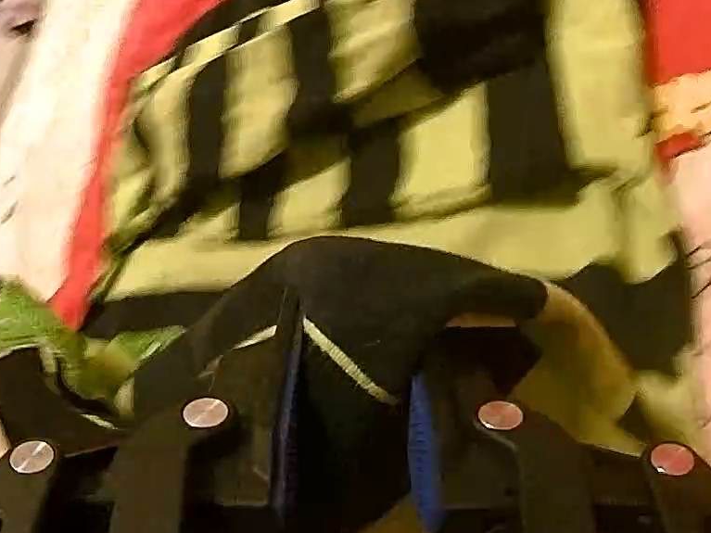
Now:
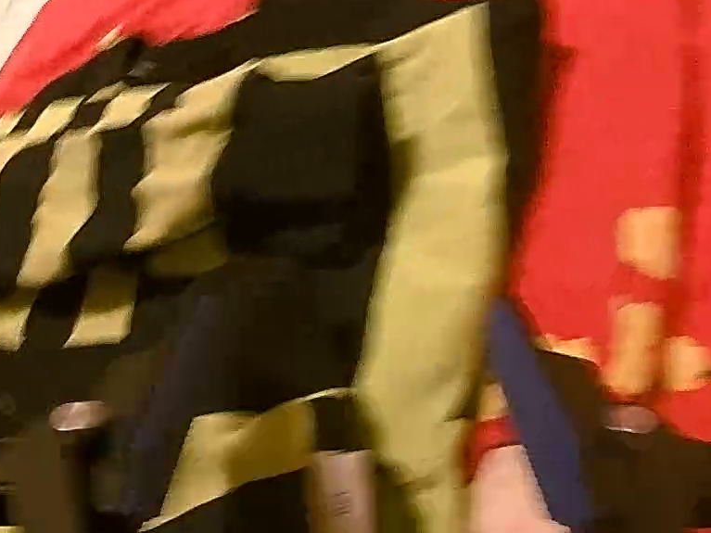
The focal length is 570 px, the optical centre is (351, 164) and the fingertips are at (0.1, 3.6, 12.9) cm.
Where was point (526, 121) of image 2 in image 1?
out of view
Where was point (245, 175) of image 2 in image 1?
[439, 12]
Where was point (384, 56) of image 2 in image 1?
out of view
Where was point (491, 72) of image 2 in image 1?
out of view
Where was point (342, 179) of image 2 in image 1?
[511, 0]
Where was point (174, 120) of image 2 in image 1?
out of view
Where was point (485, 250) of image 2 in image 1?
[628, 23]
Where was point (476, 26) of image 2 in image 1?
out of view
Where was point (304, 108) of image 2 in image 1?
out of view
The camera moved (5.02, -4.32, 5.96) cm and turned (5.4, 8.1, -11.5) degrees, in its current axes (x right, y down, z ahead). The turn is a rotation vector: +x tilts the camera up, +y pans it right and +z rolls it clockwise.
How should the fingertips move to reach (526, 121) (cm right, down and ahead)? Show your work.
Match in image 1: out of view, so can't triangulate
Estimated depth: about 19.0 cm
Right of the camera: about 6.0 cm
Down from the camera: about -1.5 cm
From the fingertips = (right, down, depth) - fingertips = (6.0, -1.5, 19.0) - (0.1, 3.6, 12.9) = (5.9, -5.1, 6.1) cm
Between the fingers? no
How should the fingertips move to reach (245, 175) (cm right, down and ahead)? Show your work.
Match in image 1: (439, 12)
Lens distortion: small
Corrected for the turn = (439, 12) rotated by (-5.4, -8.1, 11.5) degrees = (380, 82)
Shift in x = 380 - 245 = 135 px
Pixels from centre = 380 - 351 = 29 px
Depth = (focal length * move right - pixels from centre * move ahead) / shift = (570 * 5.02 - 29 * 5.96) / 135 = (2861.4 - 172.84) / 135 = 2688.56 / 135 = 19.9 cm
Right of the camera = (x - centre x) * depth / focal length = (245 - 351) * 19.9 / 570 = -3.7 cm
Down from the camera = (y - centre y) * depth / focal length = (175 - 164) * 19.9 / 570 = 0.4 cm
From the fingertips = (right, down, depth) - fingertips = (-3.7, 0.4, 19.9) - (0.1, 3.6, 12.9) = (-3.8, -3.2, 7.0) cm
Between the fingers? no
